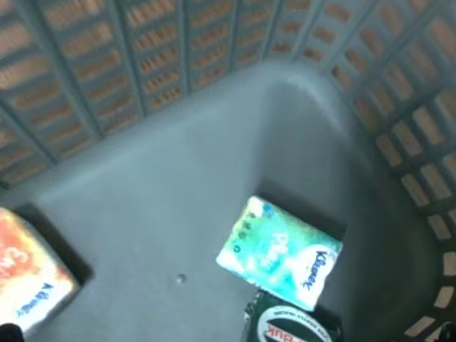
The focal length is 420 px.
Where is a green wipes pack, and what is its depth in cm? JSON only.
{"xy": [279, 251], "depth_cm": 28.5}
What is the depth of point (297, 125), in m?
0.333
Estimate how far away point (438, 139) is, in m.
0.269
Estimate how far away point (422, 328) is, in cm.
28.5
